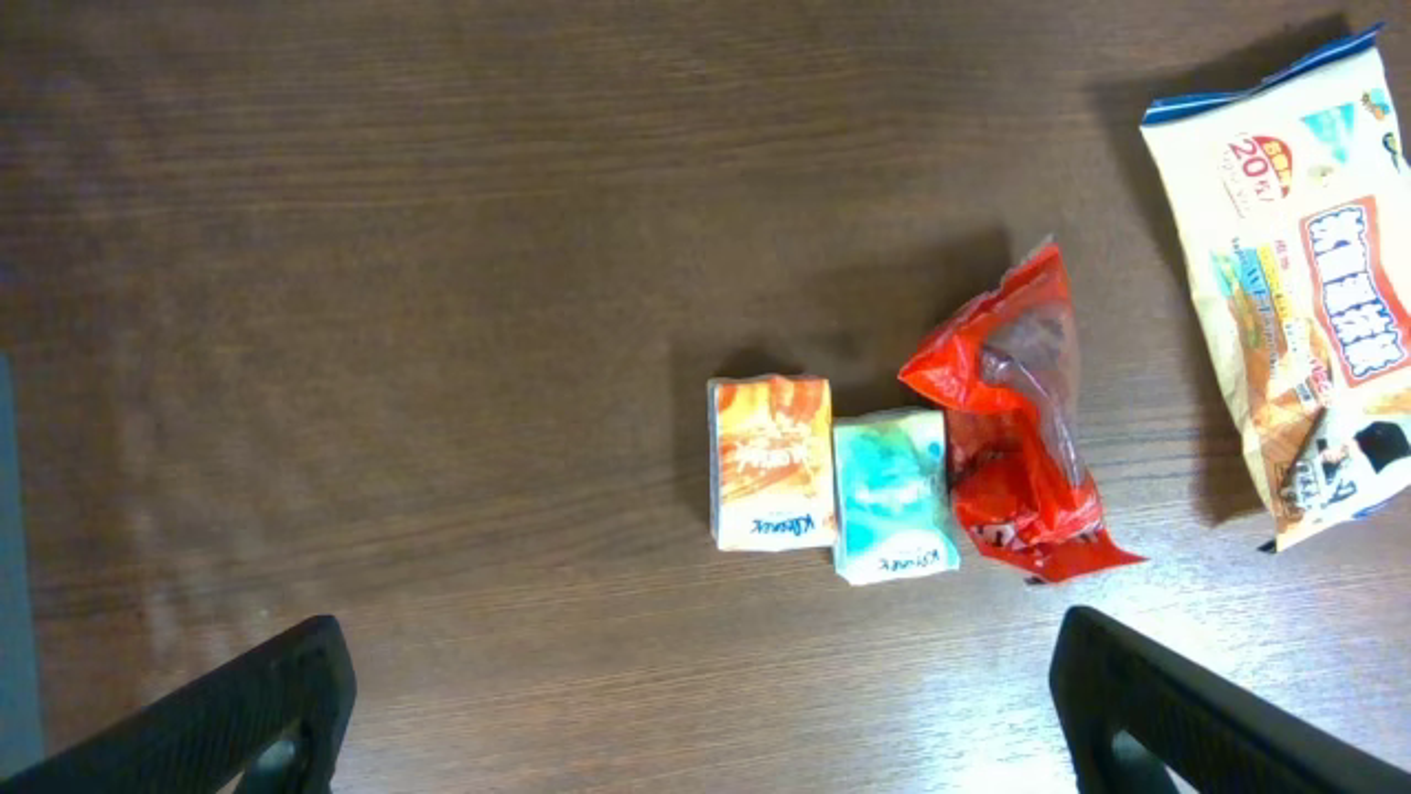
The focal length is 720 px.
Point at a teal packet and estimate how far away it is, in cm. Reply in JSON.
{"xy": [889, 444], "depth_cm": 31.7}
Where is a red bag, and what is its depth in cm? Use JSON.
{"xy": [993, 367], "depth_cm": 30.2}
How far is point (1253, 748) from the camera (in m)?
0.063
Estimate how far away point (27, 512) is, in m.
0.310
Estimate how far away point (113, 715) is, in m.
0.317
